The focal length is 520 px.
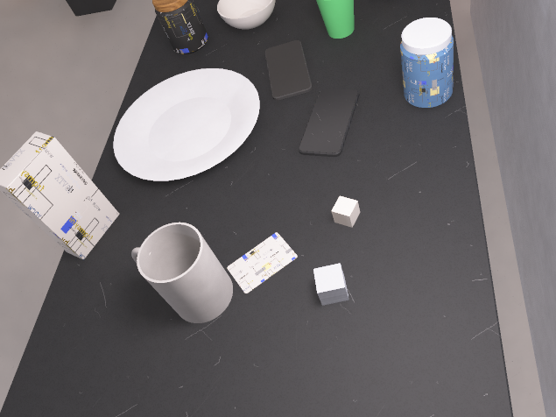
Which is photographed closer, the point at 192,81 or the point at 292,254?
the point at 292,254

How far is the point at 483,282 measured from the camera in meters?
0.615

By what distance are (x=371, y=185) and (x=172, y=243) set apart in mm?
288

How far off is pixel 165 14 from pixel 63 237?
473mm

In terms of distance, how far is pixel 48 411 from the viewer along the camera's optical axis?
660 mm

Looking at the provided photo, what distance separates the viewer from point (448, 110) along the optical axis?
0.787m

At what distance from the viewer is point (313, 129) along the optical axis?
0.824 m

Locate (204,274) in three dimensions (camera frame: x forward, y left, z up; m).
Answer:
(0.617, 0.087, -0.078)

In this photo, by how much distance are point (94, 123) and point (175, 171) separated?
1610 mm

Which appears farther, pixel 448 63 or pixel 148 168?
pixel 148 168

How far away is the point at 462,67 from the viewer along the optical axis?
75.73 inches

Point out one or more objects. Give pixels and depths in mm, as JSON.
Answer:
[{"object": "plate", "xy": [186, 124], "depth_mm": 914}, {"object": "card", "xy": [262, 262], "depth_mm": 709}, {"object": "block", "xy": [331, 284], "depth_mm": 626}, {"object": "box", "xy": [56, 194], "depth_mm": 720}]

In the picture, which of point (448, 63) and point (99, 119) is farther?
point (99, 119)

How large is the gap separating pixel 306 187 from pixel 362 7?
43.7 centimetres

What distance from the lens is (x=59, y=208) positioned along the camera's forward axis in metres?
0.731

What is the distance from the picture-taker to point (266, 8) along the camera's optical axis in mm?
993

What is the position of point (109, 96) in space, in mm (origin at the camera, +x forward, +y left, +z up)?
(2375, 769, 508)

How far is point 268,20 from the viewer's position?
1047 millimetres
